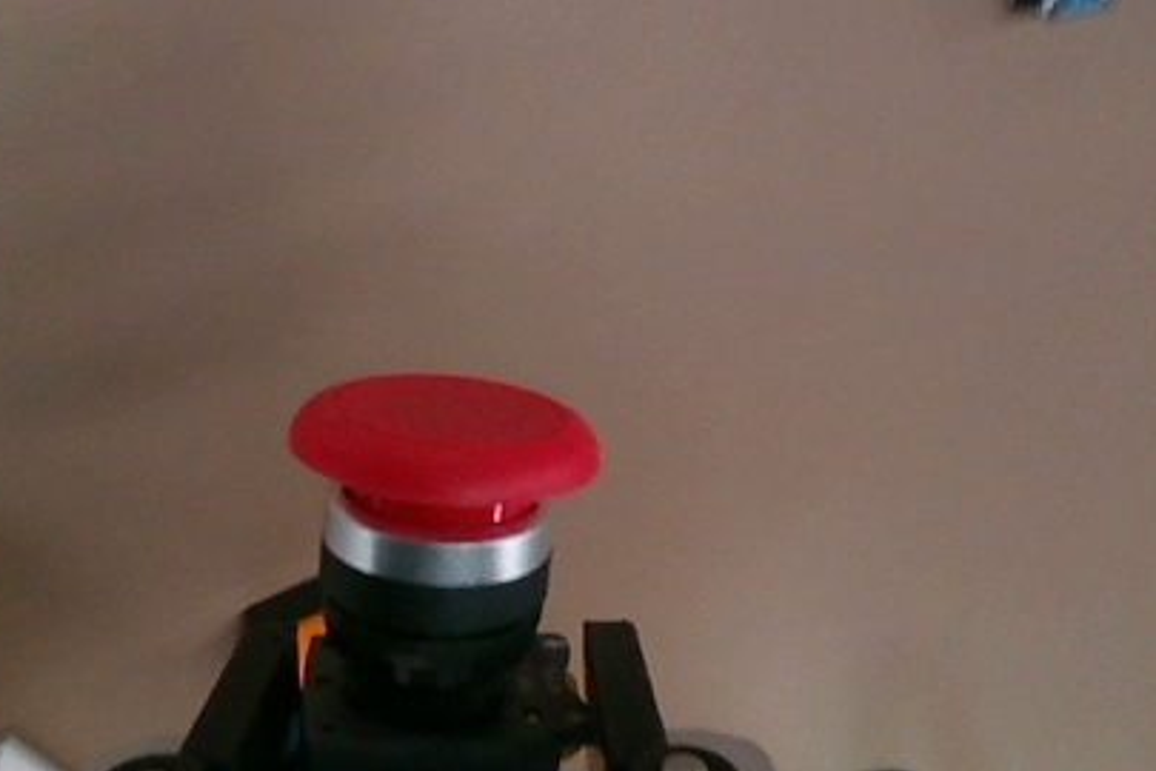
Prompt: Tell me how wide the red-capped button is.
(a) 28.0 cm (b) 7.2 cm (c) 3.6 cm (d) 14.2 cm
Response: c

